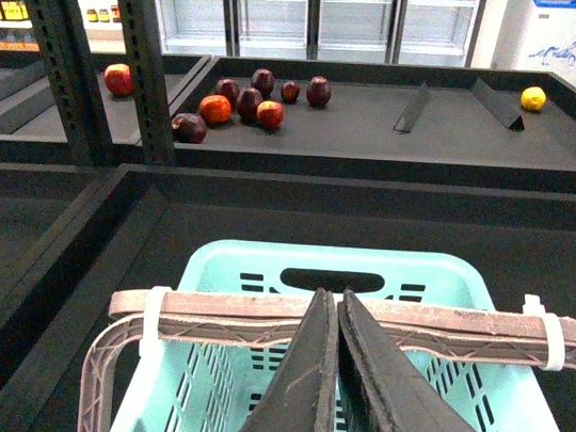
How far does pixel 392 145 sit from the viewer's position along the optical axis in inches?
42.86

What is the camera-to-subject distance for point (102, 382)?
22.4cm

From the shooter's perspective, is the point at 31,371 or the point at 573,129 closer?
the point at 31,371

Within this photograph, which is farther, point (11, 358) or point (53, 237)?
point (53, 237)

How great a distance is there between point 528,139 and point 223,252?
1030 millimetres

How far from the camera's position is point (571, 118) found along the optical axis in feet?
4.111

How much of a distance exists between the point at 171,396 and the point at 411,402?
0.997 ft

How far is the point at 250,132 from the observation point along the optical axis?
3.781 ft

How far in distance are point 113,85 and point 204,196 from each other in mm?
766

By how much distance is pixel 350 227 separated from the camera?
78.6 cm

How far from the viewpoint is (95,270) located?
647mm

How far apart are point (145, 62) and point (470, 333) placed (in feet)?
2.217

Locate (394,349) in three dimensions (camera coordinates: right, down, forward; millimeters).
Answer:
(19, 24, 77)

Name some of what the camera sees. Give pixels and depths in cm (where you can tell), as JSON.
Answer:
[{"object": "apple", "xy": [118, 78]}, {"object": "mint basket", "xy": [274, 257], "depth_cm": 42.8}, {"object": "brown handle", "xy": [221, 313], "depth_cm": 22.3}]

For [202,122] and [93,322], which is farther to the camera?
[202,122]

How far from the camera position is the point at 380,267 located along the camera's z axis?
0.424 m

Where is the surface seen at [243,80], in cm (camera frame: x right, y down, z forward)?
(-15.7, -48.1, 150.8)

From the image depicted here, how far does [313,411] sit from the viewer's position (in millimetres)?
65
